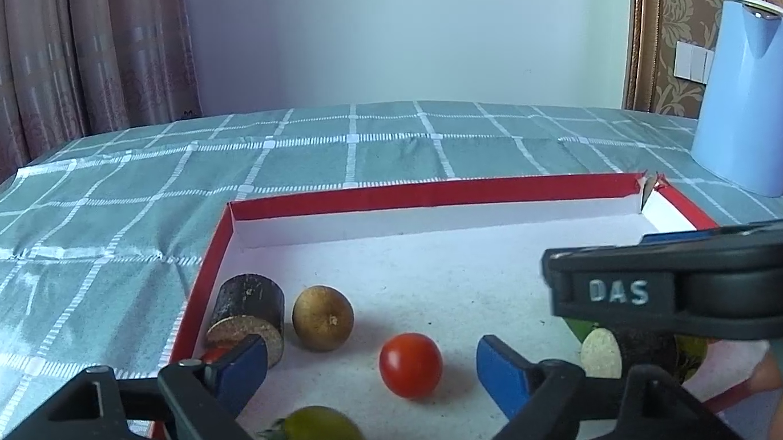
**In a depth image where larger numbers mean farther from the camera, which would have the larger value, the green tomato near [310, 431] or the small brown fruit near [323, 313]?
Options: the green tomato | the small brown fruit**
the small brown fruit

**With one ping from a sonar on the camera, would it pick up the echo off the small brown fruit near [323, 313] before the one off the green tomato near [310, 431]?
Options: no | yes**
no

